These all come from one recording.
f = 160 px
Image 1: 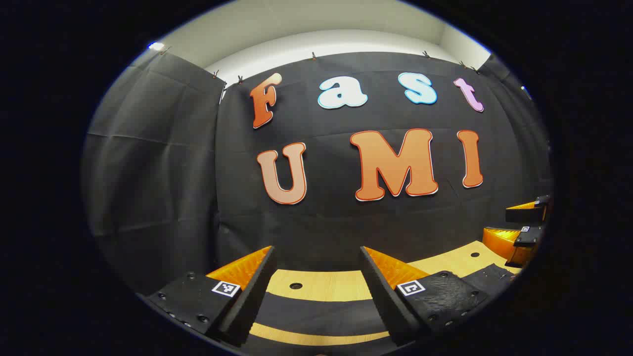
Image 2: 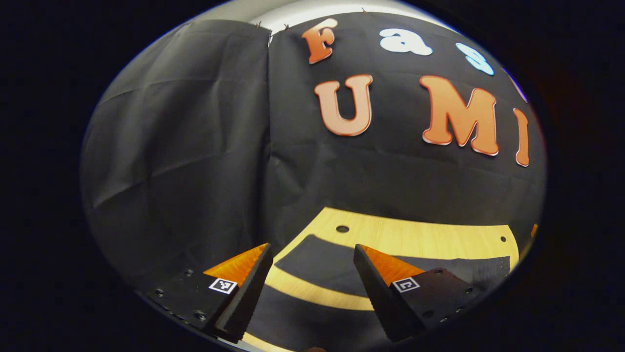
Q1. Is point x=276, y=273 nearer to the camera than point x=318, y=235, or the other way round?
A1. point x=276, y=273

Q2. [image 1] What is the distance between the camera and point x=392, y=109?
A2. 55cm

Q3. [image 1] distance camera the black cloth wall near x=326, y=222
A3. 61cm

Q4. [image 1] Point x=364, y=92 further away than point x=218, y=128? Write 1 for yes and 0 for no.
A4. 0

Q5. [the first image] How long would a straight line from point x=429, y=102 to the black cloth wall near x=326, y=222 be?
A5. 78cm

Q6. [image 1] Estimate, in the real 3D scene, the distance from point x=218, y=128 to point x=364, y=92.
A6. 86cm

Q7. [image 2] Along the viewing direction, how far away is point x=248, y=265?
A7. 9cm

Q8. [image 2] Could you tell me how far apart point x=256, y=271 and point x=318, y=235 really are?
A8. 39cm

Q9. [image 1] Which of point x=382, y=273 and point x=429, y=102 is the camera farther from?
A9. point x=429, y=102

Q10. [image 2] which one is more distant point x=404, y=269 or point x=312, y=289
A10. point x=312, y=289

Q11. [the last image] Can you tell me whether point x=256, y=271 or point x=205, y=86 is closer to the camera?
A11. point x=256, y=271

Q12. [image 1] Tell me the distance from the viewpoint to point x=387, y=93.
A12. 56cm

